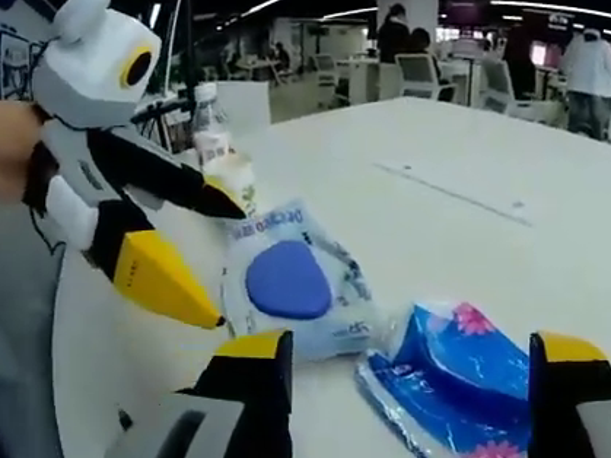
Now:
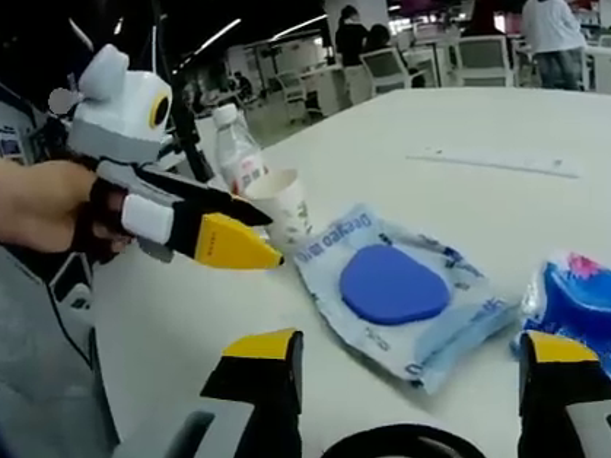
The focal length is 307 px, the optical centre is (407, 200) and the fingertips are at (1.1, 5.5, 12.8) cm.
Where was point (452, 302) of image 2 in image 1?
[328, 313]
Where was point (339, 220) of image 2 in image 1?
[275, 210]
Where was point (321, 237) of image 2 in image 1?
[255, 221]
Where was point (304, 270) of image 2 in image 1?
[231, 246]
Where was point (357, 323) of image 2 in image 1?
[246, 304]
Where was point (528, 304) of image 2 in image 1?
[384, 340]
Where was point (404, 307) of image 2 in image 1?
[286, 303]
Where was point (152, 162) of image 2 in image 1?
[124, 125]
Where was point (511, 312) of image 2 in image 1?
[367, 341]
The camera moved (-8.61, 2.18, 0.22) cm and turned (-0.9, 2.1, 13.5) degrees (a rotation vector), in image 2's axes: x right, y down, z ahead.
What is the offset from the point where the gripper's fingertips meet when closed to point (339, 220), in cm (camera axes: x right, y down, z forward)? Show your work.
Match in image 1: (275, 210)
Lens distortion: too large to triangulate
Depth ≈ 33.1 cm
Right of the camera ≈ -7.6 cm
Down from the camera ≈ 2.3 cm
Offset = (right, down, depth) - fingertips = (-7.6, 2.3, 33.1) - (1.1, 5.5, 12.8) = (-8.7, -3.2, 20.3) cm
Between the fingers? no
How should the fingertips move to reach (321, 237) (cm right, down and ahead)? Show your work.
Match in image 1: (255, 221)
Lens distortion: too large to triangulate
Depth ≈ 31.9 cm
Right of the camera ≈ -9.3 cm
Down from the camera ≈ 3.9 cm
Offset = (right, down, depth) - fingertips = (-9.3, 3.9, 31.9) - (1.1, 5.5, 12.8) = (-10.4, -1.6, 19.1) cm
Between the fingers? no
